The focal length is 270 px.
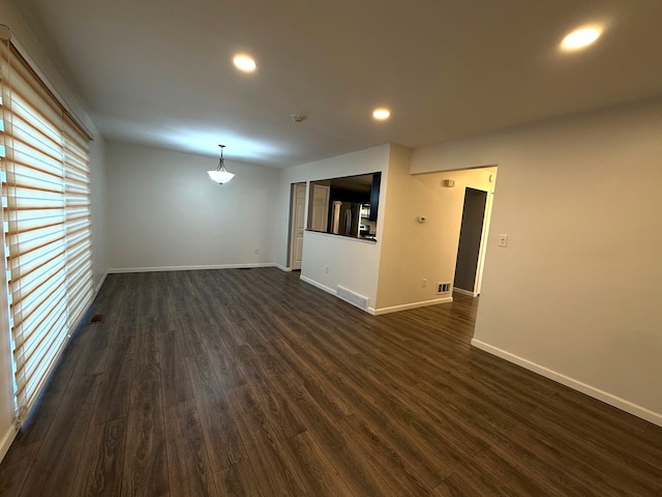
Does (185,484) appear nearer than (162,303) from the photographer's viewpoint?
Yes

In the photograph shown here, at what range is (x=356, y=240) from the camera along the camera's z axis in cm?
434

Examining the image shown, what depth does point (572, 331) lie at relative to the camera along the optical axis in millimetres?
2449

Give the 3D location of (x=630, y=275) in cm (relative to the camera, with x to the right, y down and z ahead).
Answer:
(241, 22, 216)

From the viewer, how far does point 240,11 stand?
4.88 feet

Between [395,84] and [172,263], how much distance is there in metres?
5.58

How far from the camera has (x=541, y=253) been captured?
264 centimetres

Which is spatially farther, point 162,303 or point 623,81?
point 162,303

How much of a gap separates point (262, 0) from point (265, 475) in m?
2.48

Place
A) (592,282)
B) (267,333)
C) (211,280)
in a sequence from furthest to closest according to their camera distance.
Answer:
(211,280) → (267,333) → (592,282)

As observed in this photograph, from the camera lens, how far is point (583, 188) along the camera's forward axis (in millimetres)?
2389

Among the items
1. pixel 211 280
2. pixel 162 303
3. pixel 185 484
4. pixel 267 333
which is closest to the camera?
pixel 185 484

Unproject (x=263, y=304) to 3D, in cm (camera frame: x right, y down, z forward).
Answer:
(-101, 84, 402)

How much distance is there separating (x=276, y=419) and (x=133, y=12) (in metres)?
2.65

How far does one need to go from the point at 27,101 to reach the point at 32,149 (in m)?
0.30

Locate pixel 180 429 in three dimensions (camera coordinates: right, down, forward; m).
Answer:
(-0.94, 1.13, 1.69)

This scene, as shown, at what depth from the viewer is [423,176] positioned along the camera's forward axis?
4.09m

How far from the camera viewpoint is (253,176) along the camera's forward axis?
6.38 metres

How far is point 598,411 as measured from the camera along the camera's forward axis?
7.04 ft

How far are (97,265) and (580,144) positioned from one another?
621cm

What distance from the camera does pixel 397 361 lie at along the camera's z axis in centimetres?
268

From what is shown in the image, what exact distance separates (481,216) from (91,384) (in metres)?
5.94

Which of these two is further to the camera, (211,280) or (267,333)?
(211,280)
